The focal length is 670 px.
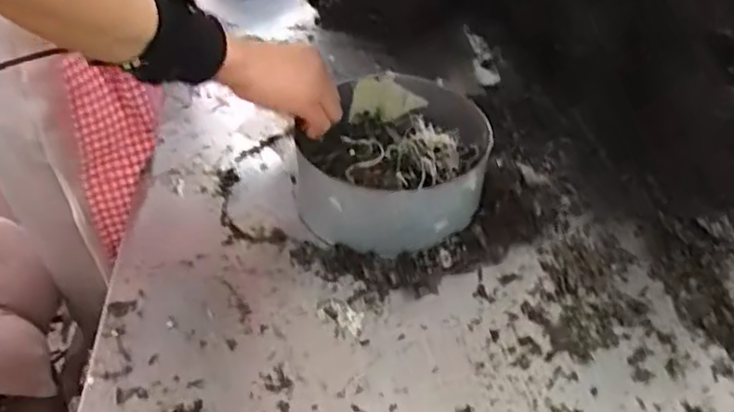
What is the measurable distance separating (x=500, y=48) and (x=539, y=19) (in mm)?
71

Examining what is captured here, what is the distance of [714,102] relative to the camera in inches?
24.71

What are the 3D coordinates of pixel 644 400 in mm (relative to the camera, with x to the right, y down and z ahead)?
(217, 152, 520)

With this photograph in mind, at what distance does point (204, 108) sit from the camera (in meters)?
0.801

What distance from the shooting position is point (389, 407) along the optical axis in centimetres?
51.1

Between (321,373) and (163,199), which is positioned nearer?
(321,373)

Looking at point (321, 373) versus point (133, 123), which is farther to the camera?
point (133, 123)

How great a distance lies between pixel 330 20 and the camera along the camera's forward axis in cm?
97.6

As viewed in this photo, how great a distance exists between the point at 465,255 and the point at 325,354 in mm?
167

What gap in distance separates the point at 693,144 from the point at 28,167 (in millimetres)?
694

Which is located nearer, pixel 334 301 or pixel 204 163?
pixel 334 301

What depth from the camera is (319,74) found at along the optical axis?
0.595 m

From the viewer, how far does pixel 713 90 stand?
0.630 meters

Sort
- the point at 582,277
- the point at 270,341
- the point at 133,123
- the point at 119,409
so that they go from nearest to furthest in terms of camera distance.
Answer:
the point at 119,409
the point at 270,341
the point at 582,277
the point at 133,123

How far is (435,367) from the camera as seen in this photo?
0.538 meters

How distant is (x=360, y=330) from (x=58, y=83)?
1.174ft

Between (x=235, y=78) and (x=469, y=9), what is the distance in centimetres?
47.3

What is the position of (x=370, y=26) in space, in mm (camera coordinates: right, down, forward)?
(5, -258, 954)

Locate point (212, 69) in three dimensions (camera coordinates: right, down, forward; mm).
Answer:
(-126, -112, 543)

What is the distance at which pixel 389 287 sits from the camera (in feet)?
1.978

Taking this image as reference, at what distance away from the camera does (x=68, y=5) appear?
0.449 m

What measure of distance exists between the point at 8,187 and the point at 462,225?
1.724 feet

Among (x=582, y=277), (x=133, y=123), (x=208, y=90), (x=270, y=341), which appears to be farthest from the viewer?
(x=208, y=90)
